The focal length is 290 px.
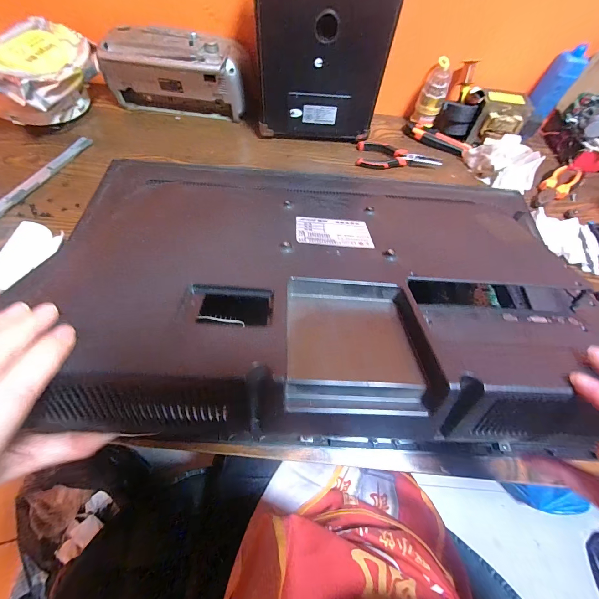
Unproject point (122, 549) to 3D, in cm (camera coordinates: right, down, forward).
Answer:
(-28.7, 40.5, 47.0)

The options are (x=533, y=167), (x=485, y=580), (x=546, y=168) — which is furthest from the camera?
(x=546, y=168)

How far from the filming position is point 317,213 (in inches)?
13.23

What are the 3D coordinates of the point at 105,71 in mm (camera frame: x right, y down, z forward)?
(-346, -406, 518)

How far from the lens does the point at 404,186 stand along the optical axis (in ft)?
1.56

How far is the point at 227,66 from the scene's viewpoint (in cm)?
49.7

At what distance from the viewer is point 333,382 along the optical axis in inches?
7.47

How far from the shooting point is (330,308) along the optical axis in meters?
0.24

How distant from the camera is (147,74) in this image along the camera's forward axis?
0.52 meters

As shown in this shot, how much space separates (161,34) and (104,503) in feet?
3.25

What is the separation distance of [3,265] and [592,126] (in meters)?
0.98

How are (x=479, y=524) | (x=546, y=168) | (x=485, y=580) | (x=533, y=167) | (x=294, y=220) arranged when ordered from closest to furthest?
1. (x=294, y=220)
2. (x=485, y=580)
3. (x=533, y=167)
4. (x=546, y=168)
5. (x=479, y=524)

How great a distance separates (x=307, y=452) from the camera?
1.047 ft

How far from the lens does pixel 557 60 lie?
520 mm

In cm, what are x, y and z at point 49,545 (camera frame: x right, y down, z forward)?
(-58.0, 57.0, 67.2)

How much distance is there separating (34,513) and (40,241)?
64.3 centimetres

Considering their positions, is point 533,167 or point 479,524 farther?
point 479,524

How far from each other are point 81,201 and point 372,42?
1.687ft

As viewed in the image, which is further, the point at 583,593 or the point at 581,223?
the point at 583,593

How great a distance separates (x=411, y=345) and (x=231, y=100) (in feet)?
1.84

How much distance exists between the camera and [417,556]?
14.26 inches

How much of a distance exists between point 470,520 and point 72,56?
5.043ft

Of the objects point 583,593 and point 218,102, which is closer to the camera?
point 218,102
